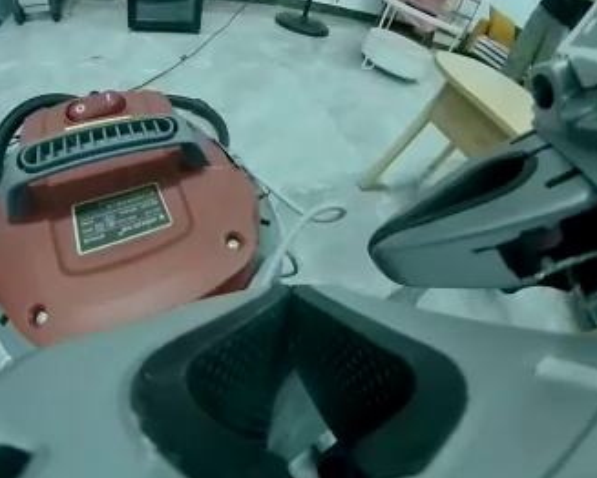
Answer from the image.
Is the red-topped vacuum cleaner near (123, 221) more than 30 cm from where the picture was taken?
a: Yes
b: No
b
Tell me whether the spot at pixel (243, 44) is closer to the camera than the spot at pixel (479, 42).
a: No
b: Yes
b
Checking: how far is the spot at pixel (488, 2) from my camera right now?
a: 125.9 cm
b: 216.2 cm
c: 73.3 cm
b
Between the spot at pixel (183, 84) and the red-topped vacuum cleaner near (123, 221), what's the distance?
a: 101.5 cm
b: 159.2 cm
a
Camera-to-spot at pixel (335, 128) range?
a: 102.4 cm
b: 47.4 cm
a
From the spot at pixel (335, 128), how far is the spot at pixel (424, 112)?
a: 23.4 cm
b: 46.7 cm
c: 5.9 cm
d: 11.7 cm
b
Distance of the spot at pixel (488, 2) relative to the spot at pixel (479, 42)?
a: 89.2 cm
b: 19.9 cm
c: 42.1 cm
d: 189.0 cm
a
